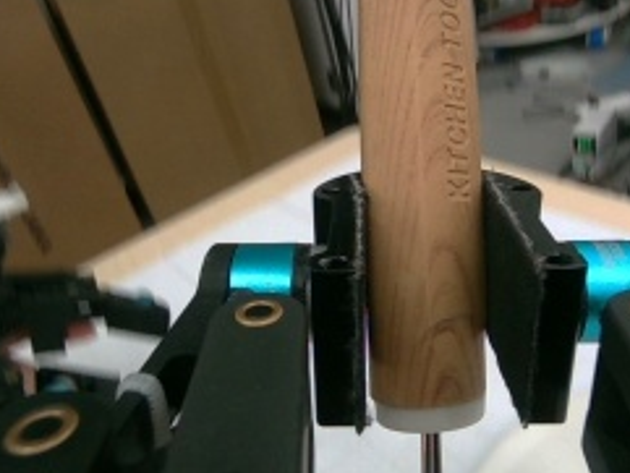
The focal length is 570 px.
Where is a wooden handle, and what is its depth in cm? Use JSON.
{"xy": [419, 90], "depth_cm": 8.6}
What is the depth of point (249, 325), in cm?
6.4
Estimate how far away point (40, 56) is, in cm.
153.5
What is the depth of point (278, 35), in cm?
196.8
